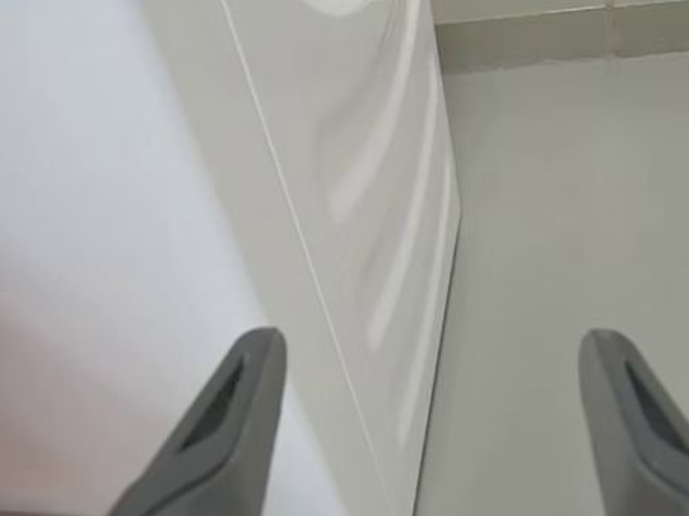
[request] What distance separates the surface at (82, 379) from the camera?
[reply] 14.8 inches
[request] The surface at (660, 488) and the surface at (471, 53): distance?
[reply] 45.8 inches
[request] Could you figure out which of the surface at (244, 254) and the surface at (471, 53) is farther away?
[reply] The surface at (471, 53)
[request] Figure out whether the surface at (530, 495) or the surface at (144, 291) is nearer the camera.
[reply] The surface at (144, 291)
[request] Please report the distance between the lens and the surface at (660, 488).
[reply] 3.0 inches
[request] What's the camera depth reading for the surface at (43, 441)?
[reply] 16.6 inches
